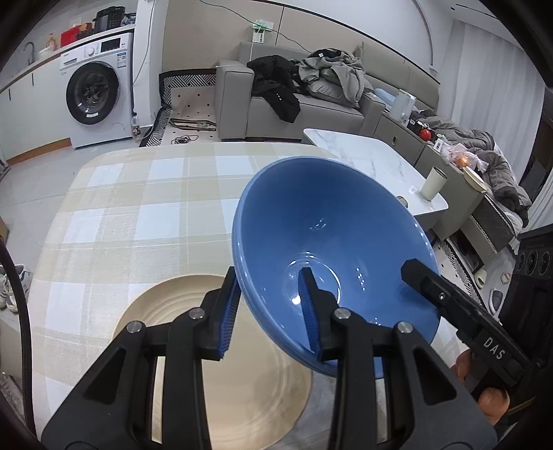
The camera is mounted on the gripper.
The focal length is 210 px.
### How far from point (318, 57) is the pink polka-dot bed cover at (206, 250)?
I can't spot any pink polka-dot bed cover.

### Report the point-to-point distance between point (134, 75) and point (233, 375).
Around 2.20 meters.

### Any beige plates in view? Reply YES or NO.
YES.

